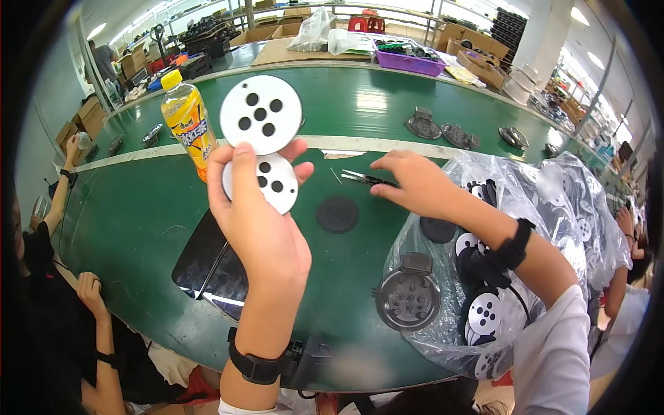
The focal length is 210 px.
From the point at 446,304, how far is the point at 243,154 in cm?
30.3

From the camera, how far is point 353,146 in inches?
15.72

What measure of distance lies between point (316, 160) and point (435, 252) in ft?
0.826

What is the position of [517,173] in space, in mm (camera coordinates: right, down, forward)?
(350, -59, 305)

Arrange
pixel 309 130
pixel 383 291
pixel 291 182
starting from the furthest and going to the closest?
pixel 309 130 > pixel 383 291 > pixel 291 182

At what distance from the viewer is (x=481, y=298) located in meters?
0.233

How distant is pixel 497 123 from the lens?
2.699 feet

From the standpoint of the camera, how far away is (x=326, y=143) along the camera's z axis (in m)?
0.401

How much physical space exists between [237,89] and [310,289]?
24.4cm

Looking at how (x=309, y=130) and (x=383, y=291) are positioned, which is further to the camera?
(x=309, y=130)

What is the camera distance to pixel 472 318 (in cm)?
22.2

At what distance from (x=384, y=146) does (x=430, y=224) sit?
18.0 cm

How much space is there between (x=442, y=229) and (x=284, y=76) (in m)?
0.986

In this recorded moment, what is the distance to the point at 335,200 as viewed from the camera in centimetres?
33.4

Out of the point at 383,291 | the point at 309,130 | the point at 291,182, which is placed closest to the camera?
the point at 291,182

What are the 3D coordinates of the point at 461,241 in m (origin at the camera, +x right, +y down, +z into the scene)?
(0.195, 0.060, 0.296)

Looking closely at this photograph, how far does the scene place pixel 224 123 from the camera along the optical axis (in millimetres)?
136

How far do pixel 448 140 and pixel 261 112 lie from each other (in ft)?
1.476

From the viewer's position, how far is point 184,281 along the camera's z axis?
0.242m

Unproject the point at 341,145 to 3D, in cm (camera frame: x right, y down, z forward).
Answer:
(0.5, -11.1, 39.9)

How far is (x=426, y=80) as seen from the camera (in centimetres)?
67.3
